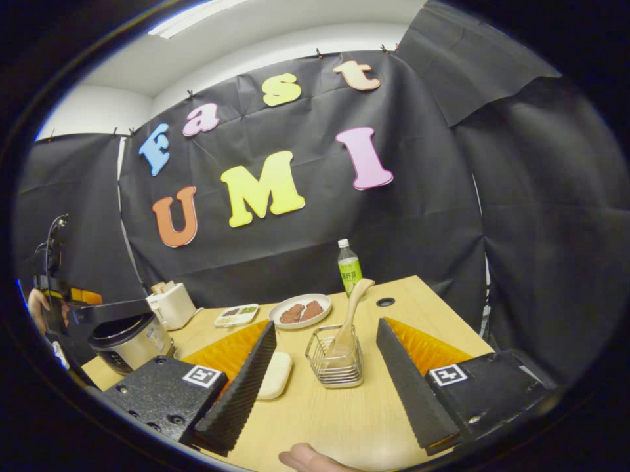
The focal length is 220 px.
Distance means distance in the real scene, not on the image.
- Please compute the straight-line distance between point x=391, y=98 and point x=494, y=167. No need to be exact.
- 56 cm
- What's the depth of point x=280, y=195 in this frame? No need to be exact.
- 87 cm
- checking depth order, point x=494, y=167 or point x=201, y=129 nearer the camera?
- point x=494, y=167
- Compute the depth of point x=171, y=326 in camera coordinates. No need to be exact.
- 61 cm
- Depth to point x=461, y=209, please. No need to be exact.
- 73 cm
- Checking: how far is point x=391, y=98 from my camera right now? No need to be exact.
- 72 cm
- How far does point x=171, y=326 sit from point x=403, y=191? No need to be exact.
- 111 cm
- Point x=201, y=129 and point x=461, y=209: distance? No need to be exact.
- 133 cm
